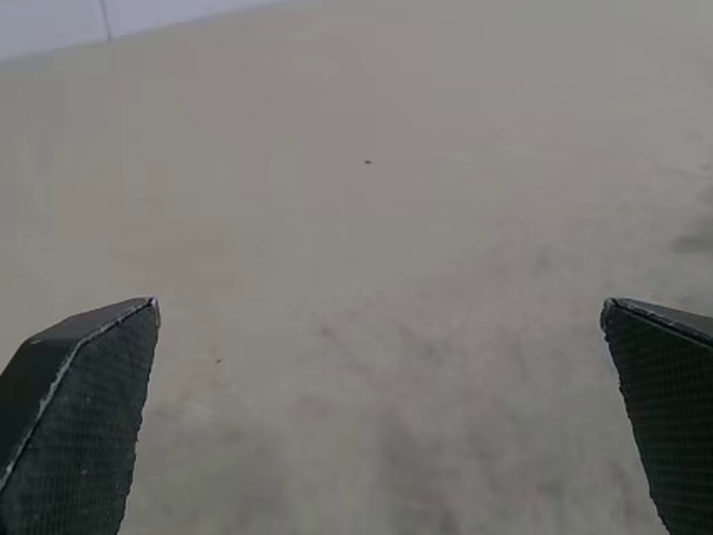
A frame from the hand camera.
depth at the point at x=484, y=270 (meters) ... 0.272
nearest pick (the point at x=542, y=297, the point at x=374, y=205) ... point at x=542, y=297
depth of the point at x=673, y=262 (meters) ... 0.277
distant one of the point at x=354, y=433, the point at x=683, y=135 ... point at x=683, y=135
